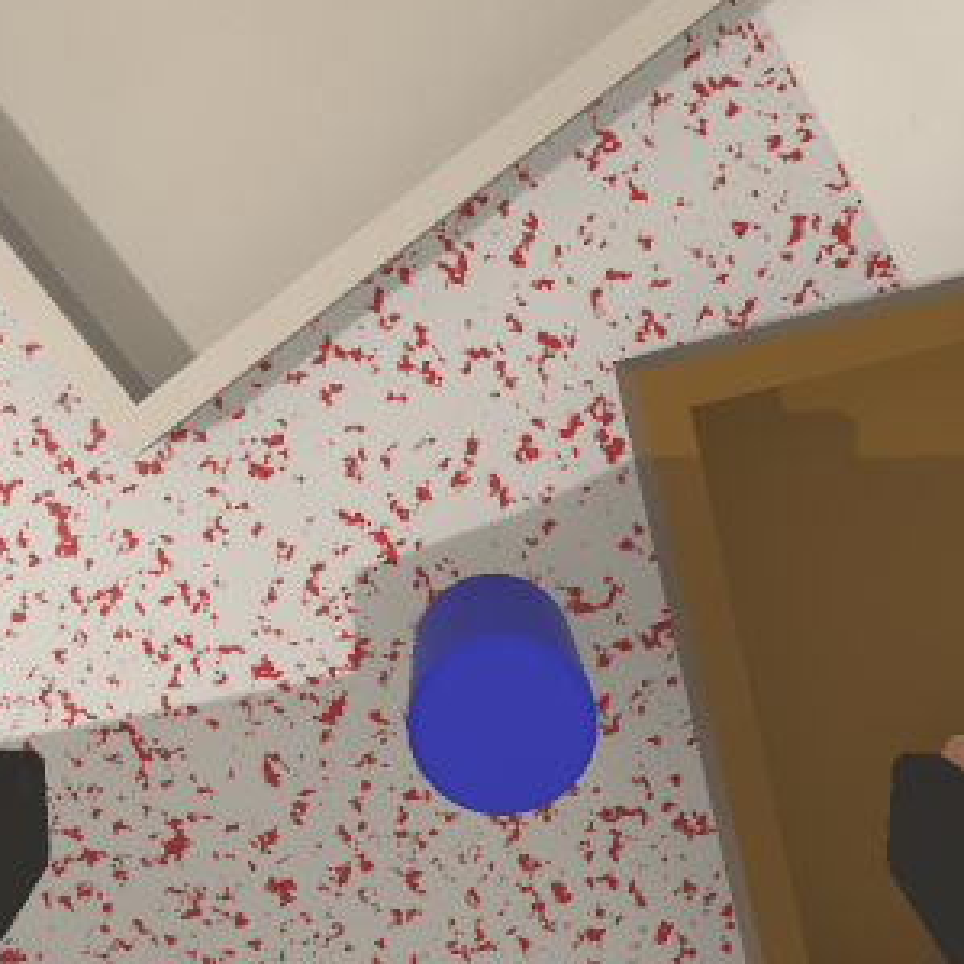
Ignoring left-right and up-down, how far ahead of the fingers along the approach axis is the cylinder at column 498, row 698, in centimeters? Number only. 1.7
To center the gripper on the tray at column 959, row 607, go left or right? right
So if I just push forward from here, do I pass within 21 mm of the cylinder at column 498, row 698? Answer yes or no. yes
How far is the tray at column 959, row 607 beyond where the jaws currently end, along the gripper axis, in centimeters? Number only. 5.1
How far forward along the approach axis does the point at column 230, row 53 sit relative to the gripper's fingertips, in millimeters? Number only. 51
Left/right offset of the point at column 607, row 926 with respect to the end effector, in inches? 1.0 right
